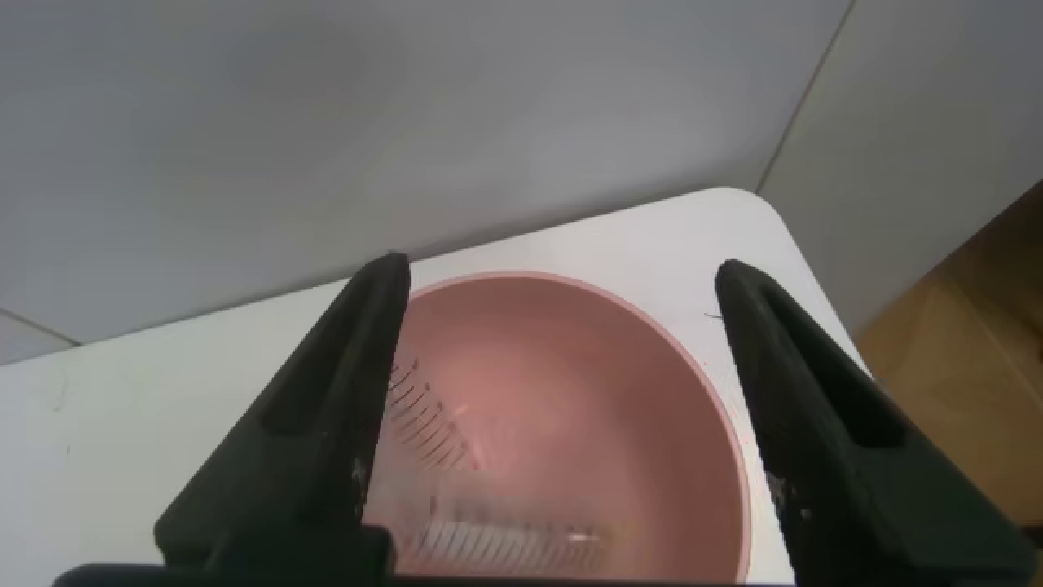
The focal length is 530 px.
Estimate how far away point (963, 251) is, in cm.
101.1
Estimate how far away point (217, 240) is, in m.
0.241
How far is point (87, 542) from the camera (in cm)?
23.8
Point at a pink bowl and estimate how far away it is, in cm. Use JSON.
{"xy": [577, 393], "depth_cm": 22.3}
